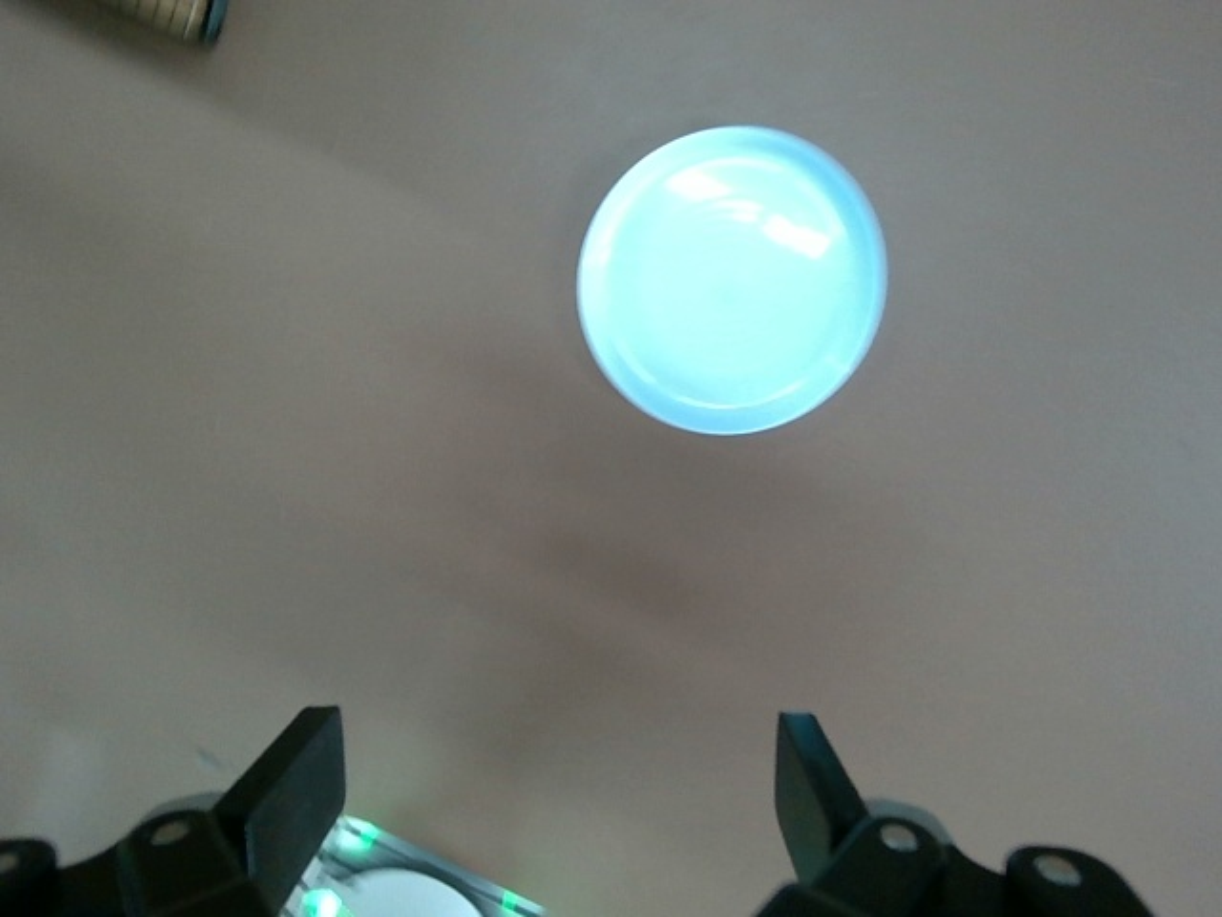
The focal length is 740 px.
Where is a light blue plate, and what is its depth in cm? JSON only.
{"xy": [732, 268], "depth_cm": 45.4}
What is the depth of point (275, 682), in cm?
57.5
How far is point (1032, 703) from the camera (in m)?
0.52
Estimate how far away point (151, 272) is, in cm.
49.4
